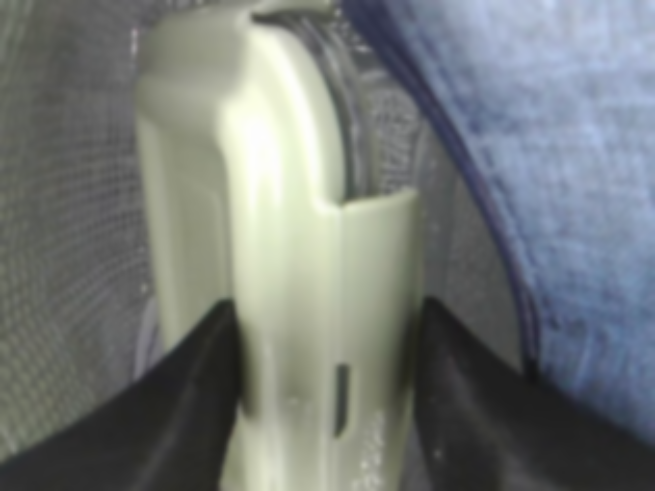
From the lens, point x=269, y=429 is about 4.2 inches away.
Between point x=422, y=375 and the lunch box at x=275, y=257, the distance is 1.8 inches.
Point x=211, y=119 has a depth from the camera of 3.9 inches.
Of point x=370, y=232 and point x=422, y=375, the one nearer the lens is point x=370, y=232.
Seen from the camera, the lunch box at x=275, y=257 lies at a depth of 3.7 inches.
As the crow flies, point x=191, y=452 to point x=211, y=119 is 2.4 inches.
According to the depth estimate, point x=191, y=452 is 3.3 inches from the camera.
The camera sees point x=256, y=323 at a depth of 3.9 inches.
